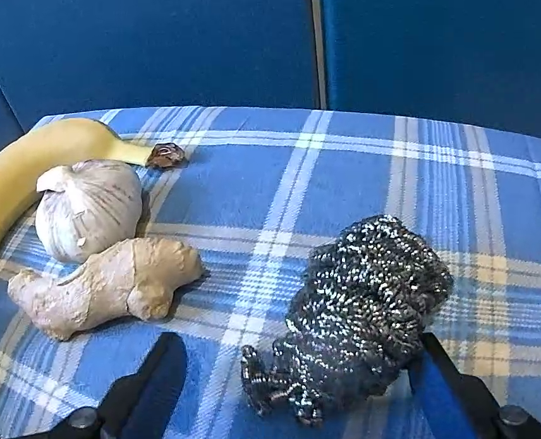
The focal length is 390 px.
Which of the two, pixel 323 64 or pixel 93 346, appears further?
pixel 323 64

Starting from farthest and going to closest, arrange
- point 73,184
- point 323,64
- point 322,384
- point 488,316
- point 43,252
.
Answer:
point 323,64, point 43,252, point 73,184, point 488,316, point 322,384

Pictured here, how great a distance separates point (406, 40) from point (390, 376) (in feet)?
1.245

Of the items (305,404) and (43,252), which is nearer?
(305,404)

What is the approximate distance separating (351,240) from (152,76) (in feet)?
1.172

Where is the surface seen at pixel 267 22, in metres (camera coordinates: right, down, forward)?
(-0.006, -0.198, 0.354)

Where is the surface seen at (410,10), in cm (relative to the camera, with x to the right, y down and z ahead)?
(14.1, -22.0, 34.3)

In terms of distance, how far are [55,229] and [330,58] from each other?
13.22 inches

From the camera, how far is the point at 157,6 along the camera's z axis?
0.330 m

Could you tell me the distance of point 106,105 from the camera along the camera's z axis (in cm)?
40.7

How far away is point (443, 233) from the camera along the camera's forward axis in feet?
0.475

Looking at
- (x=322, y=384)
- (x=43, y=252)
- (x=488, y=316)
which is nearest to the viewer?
(x=322, y=384)

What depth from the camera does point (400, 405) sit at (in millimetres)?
105

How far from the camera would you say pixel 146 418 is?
0.263ft

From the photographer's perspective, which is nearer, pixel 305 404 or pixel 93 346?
pixel 305 404

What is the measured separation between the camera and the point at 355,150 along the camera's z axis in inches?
7.29

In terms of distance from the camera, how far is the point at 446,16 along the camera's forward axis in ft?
1.128

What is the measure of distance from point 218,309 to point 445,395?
87 millimetres

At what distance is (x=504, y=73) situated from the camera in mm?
393

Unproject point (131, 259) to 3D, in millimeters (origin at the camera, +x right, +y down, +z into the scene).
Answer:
(-50, 14, 133)

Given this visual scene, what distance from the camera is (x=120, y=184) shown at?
160 millimetres

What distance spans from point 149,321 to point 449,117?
17.45 inches

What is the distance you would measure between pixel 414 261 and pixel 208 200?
0.341ft
